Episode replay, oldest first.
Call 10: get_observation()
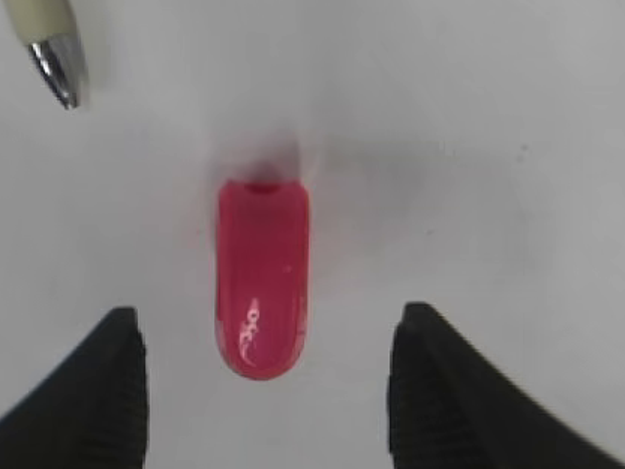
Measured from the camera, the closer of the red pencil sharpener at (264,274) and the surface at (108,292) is the red pencil sharpener at (264,274).
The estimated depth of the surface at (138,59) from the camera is 16 centimetres.
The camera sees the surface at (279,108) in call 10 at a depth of 17 centimetres.
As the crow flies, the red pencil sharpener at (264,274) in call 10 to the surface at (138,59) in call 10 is 6 centimetres.
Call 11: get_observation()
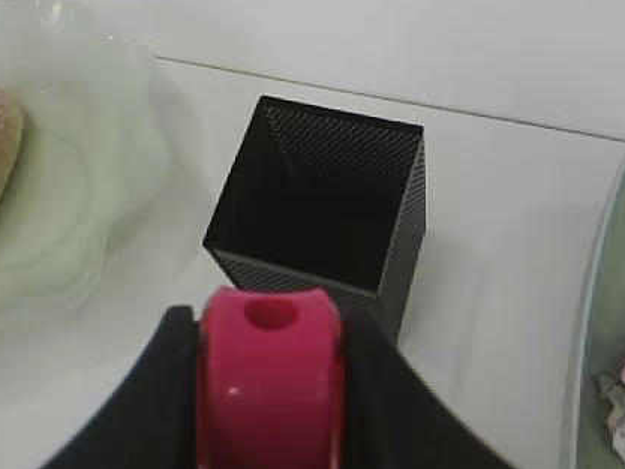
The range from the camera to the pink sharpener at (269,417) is 9 centimetres.
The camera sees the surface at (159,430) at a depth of 8 centimetres.
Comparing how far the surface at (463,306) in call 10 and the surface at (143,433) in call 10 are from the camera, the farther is the surface at (463,306) in call 10.
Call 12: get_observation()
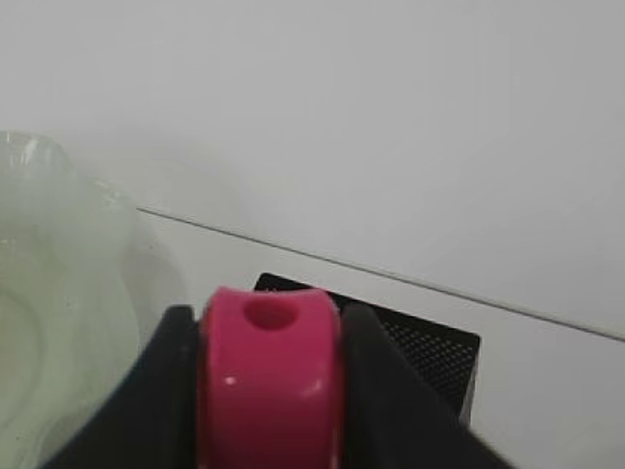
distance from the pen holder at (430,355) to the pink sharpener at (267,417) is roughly 15 centimetres
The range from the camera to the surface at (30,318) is 37 centimetres.
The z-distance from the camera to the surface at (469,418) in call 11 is 36 centimetres.
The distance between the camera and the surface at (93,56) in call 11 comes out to 43 centimetres.
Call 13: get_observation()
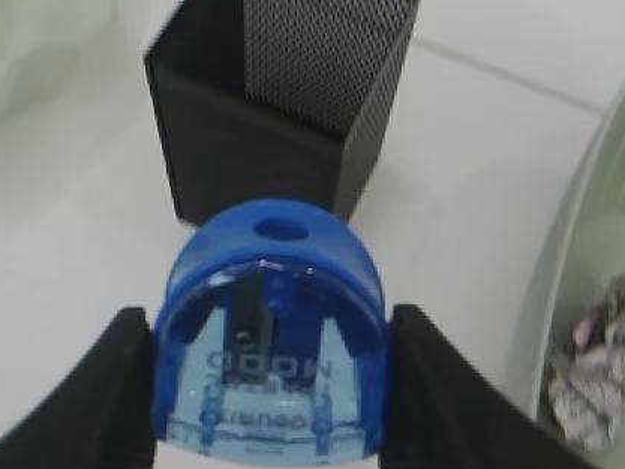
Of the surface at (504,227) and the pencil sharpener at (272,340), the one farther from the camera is the surface at (504,227).
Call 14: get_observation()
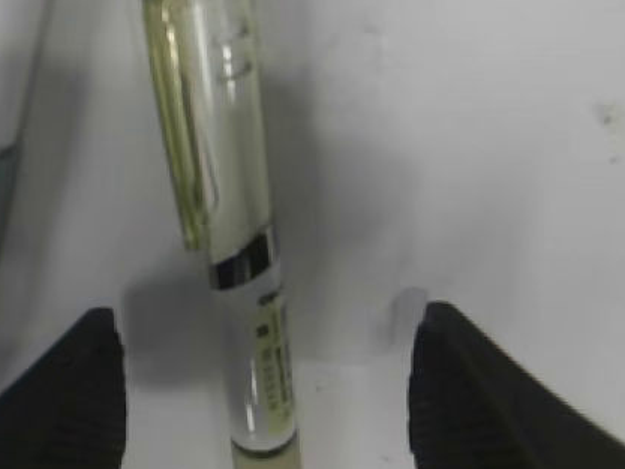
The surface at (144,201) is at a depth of 11 centimetres.
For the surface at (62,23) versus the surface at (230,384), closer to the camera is the surface at (62,23).
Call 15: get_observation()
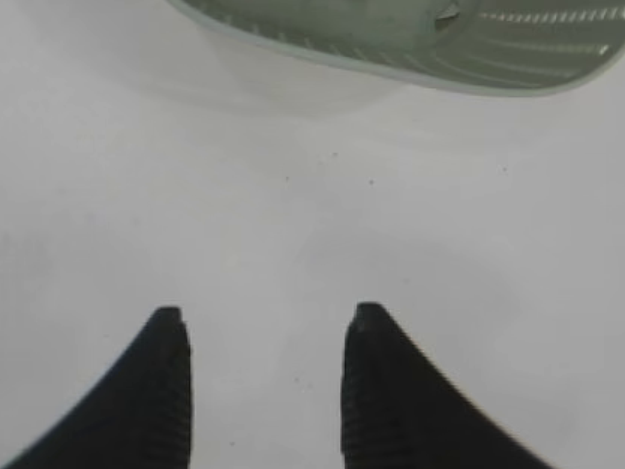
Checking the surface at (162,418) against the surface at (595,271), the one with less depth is the surface at (162,418).
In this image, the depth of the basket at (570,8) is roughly 24 centimetres.
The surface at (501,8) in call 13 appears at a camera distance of 39 centimetres.
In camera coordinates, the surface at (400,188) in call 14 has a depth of 12 centimetres.
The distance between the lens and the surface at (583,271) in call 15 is 32 centimetres.
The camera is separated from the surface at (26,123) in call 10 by 17 centimetres.
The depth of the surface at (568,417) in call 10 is 21 centimetres.
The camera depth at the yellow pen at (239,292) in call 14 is 11 centimetres.
